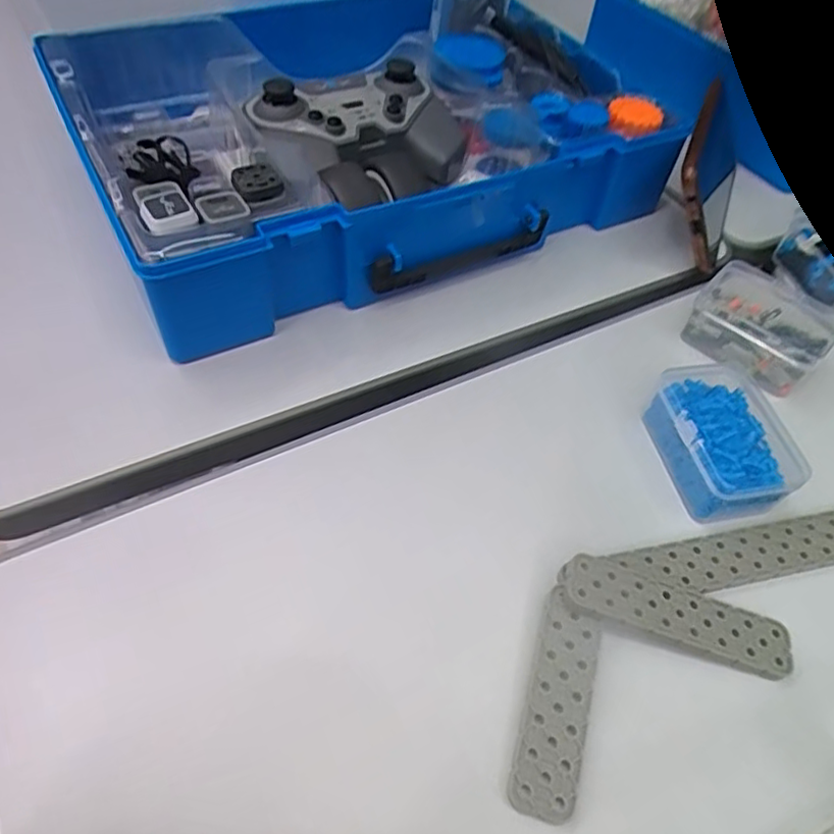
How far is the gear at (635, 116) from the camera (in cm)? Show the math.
Endpoints: (608, 116), (664, 116)
Actual size ≈ 3.8 cm
Size in pixels = 664 − 608 = 56 px
Focal length ≈ 640 px
Depth = focal length × actual size / size in pixels = 640 × 3.8 / 56 = 43.4 cm
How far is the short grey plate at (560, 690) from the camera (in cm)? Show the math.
Endpoints: (560, 587), (522, 814)
Actual size ≈ 9.2 cm
Size in pixels = √((560 − 522)² + (814 − 587)²) = 230 px
Depth = focal length × actual size / size in pixels = 640 × 9.2 / 230 = 25.6 cm
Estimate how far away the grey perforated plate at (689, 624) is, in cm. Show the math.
Endpoints: (558, 573), (792, 658)
Actual size ≈ 10.8 cm
Size in pixels = √((792 − 558)² + (658 − 573)²) = 249 px
Depth = focal length × actual size / size in pixels = 640 × 10.8 / 249 = 27.8 cm
